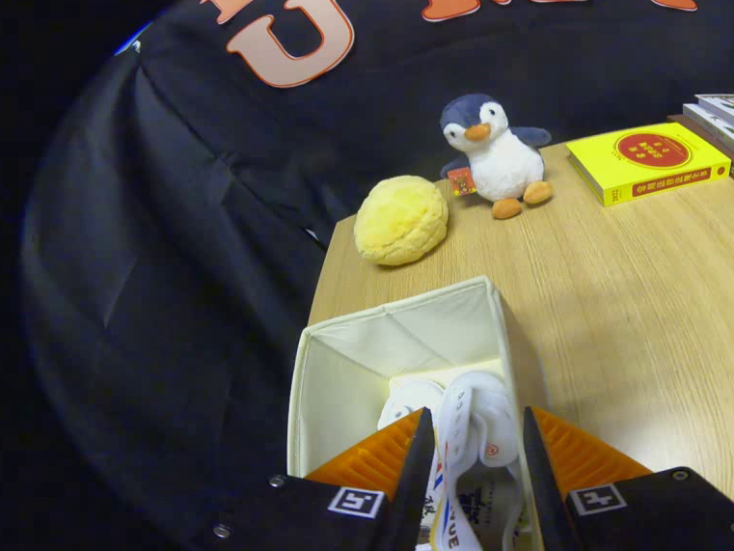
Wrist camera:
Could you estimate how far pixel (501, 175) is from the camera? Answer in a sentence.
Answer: The distance between the lens and pixel (501, 175) is 0.431 metres.
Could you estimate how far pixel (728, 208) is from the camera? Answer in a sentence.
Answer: The distance between the lens and pixel (728, 208) is 0.218 metres.
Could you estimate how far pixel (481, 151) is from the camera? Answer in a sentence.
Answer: The distance between the lens and pixel (481, 151) is 0.425 metres.
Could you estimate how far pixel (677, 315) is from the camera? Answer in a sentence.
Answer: The distance between the lens and pixel (677, 315) is 0.219 metres.
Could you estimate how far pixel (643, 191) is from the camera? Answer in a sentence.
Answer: The distance between the lens and pixel (643, 191) is 0.325 metres.
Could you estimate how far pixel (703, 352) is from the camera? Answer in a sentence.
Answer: The distance between the lens and pixel (703, 352) is 0.176 metres.
